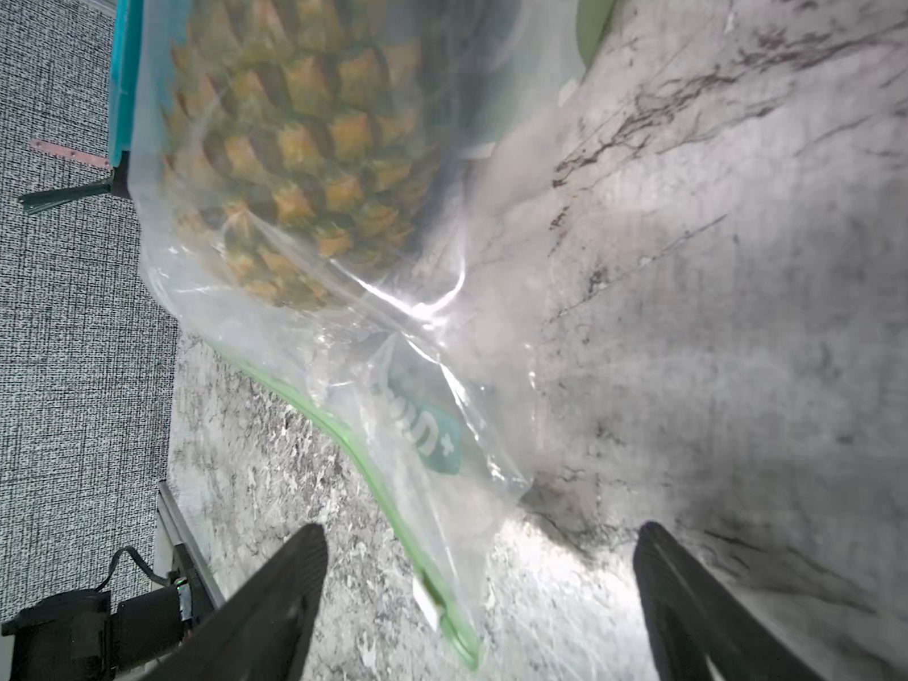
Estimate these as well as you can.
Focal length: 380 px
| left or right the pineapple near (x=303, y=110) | left |
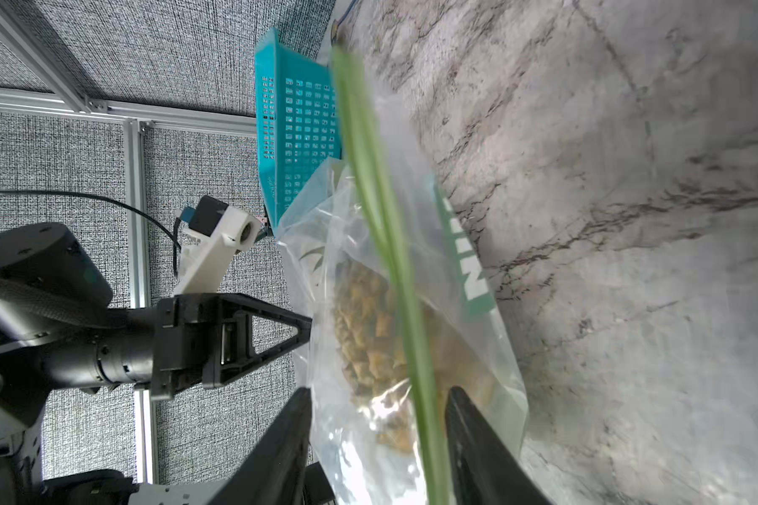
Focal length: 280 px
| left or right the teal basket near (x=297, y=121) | left |
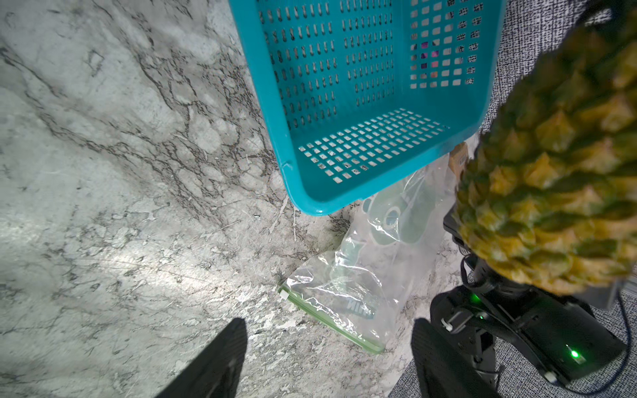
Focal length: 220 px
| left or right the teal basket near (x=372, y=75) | right |
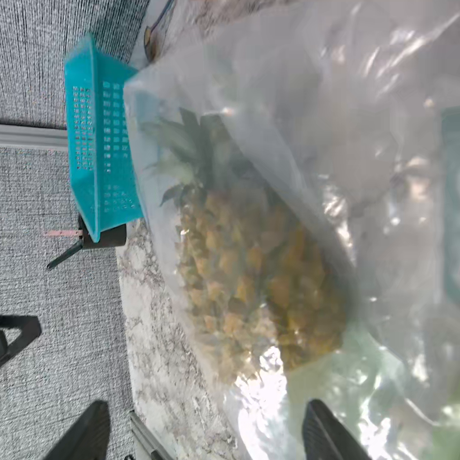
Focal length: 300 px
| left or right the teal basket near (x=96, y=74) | left |
